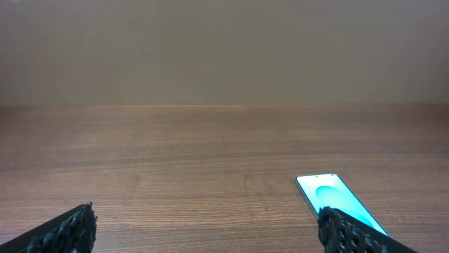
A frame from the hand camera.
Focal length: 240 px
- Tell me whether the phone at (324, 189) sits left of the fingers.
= No.
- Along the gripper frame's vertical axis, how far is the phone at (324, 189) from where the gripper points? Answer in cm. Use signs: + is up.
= -15.3
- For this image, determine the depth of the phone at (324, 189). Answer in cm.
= 34.8
